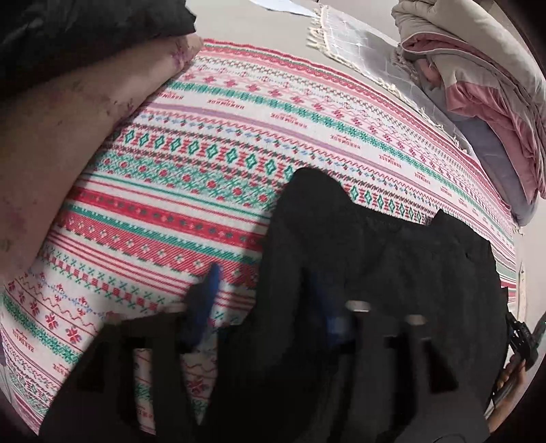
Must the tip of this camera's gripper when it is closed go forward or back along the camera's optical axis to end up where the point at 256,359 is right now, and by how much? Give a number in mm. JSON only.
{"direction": "back", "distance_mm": 27}

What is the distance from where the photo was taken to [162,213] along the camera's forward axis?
0.486ft

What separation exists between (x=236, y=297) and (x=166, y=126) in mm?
168

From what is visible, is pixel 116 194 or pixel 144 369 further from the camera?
pixel 116 194

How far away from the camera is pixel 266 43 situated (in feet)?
0.90

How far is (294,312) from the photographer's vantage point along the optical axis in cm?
12.4

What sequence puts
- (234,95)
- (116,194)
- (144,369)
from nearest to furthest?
(144,369) < (116,194) < (234,95)

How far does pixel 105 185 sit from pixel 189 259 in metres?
0.10

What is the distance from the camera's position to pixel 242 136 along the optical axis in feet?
0.62

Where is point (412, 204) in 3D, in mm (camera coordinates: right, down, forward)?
(185, -16, 217)

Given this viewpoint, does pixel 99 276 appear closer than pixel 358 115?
Yes

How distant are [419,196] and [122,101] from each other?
1.170 feet

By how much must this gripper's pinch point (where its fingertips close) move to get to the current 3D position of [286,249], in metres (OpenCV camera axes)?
(0.015, -0.013, 0.014)

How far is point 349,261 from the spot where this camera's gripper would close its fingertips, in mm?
68

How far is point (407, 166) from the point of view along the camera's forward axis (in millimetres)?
240

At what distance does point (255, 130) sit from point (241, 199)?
0.254 feet

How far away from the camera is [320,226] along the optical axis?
6.23 inches

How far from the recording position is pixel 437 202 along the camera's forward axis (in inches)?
9.33

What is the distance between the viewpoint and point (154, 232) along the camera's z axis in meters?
0.14

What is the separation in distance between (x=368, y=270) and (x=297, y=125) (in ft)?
0.53

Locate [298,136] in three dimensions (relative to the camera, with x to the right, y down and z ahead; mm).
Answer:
(34, -85, 205)

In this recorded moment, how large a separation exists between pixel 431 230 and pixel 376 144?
0.430 ft

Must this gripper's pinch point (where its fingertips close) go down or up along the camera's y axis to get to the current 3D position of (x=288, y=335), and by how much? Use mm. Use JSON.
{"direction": "down", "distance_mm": 39}

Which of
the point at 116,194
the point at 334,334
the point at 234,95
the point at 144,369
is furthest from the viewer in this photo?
the point at 234,95

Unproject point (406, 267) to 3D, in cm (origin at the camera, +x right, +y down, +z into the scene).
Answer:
(13.3, 4.7, 16.1)

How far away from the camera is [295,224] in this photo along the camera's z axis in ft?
0.52

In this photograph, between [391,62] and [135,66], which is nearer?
[135,66]
